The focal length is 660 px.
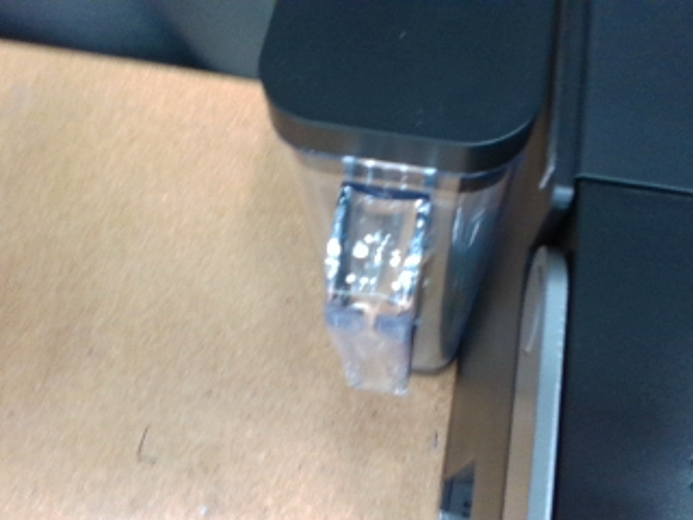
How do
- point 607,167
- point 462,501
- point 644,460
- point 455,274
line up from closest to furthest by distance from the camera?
point 644,460
point 607,167
point 455,274
point 462,501

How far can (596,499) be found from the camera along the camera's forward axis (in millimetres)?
136

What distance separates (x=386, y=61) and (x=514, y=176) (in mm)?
54

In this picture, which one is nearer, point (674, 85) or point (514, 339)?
point (674, 85)

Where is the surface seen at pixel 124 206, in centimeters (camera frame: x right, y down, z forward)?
(-17.9, -4.0, 51.3)

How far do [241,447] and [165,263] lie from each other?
148mm

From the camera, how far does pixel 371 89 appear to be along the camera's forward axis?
17.6cm

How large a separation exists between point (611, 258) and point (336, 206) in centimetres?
8.1

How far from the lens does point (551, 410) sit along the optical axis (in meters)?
0.143

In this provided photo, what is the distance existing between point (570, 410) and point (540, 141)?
0.245ft

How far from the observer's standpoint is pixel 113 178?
0.522 m

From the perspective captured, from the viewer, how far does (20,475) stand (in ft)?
1.454

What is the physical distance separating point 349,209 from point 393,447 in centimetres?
27.8

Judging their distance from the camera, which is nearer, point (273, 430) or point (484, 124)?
point (484, 124)

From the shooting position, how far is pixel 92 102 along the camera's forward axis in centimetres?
54.9

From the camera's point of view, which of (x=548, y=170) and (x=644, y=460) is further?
(x=548, y=170)

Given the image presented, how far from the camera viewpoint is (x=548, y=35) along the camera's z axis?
179mm

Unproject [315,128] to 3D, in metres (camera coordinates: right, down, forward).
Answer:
(-0.011, -0.034, 0.175)

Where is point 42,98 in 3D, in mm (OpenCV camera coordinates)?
(-260, -133, 553)

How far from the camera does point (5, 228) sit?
0.511 metres

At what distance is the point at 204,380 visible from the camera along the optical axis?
46.0 cm

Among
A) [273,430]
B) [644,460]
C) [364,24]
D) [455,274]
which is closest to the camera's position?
[644,460]

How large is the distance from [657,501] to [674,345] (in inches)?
1.31
